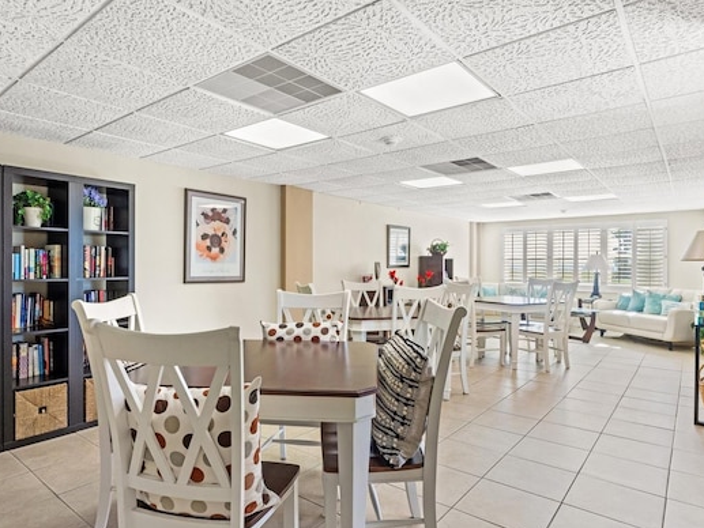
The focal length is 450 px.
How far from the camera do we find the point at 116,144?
3.60 meters

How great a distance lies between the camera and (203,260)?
15.3 feet

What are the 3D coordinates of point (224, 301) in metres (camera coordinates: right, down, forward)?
(-1.43, 0.42, 4.89)

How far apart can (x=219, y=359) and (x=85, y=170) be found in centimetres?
338

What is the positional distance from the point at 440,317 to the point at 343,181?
361 cm

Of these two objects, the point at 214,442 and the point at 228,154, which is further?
the point at 228,154

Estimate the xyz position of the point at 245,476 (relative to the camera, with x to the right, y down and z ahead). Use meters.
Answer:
(-0.31, 0.62, 1.29)

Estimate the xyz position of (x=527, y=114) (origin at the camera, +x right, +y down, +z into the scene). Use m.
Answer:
(1.16, -0.99, 3.05)

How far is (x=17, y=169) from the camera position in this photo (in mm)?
2955

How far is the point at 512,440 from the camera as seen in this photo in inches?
122

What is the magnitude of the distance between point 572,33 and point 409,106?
3.63ft

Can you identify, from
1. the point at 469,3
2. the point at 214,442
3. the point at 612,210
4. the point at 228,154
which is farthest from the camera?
the point at 612,210

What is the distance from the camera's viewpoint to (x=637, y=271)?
28.8 ft

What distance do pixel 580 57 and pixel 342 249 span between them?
4.61 meters

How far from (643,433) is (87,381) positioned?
4.12m

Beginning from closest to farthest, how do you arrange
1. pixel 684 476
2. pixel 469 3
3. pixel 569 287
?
pixel 469 3
pixel 684 476
pixel 569 287

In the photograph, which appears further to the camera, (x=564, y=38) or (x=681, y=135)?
(x=681, y=135)

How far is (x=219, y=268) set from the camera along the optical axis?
483 cm

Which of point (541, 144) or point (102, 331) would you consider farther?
point (541, 144)

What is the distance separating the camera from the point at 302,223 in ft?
18.9

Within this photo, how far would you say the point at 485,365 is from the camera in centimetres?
541

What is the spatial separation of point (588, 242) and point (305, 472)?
8616 millimetres

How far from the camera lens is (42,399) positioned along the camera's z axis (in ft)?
9.99
